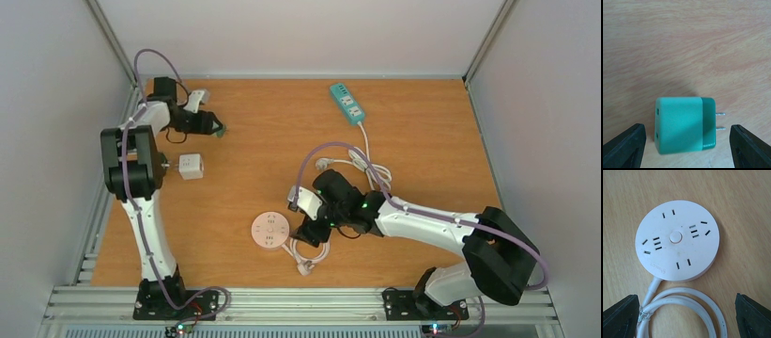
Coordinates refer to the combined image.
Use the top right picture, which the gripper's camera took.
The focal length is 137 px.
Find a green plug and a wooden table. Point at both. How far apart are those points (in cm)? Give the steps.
Green plug: at (681, 127), depth ≈ 9.7 cm
Wooden table: at (688, 42), depth ≈ 13.6 cm
Offset across the image ≈ 7.2 cm
Depth offset = 13.6 - 9.7 = 3.9 cm
Total distance = √(offset across the image² + depth offset²) = √(7.2² + 3.9²) = 8.2 cm
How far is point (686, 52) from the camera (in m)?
0.134
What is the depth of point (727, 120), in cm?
14.4
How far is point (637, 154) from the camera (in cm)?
8.3
